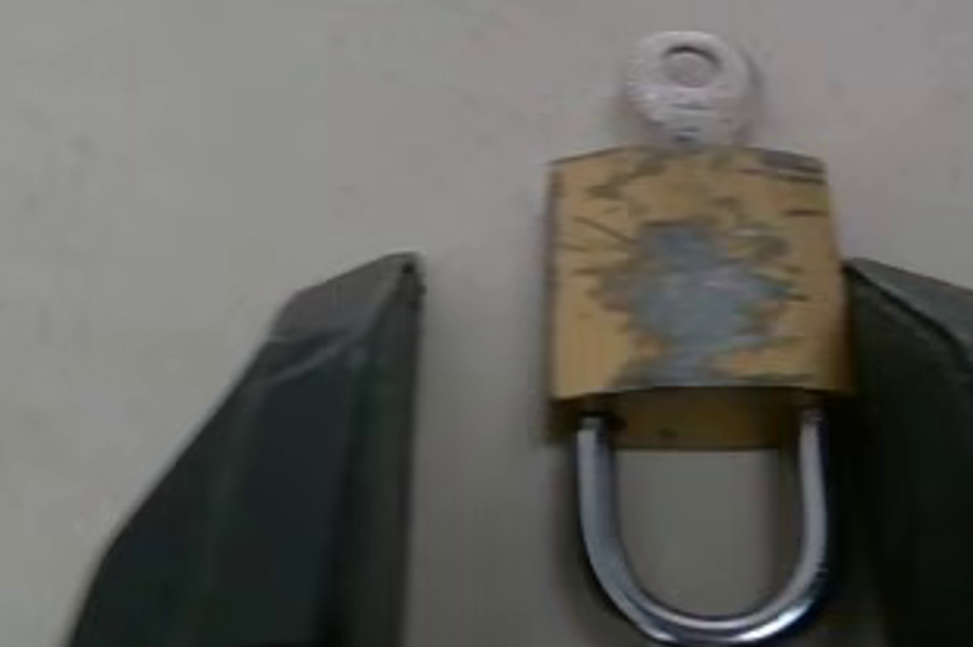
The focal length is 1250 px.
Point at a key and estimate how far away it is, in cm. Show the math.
Position in the image: (688, 83)
Edge pixels: (626, 87), (757, 87)
Size in the image = 757 - 626 = 131 px
True size ≈ 1.3 cm
Distance from the camera = focal length · true size / size in the image = 1250 · 1.3 / 131 = 12.4 cm
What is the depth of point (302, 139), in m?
0.12
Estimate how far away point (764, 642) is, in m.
0.09
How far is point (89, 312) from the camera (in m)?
0.11
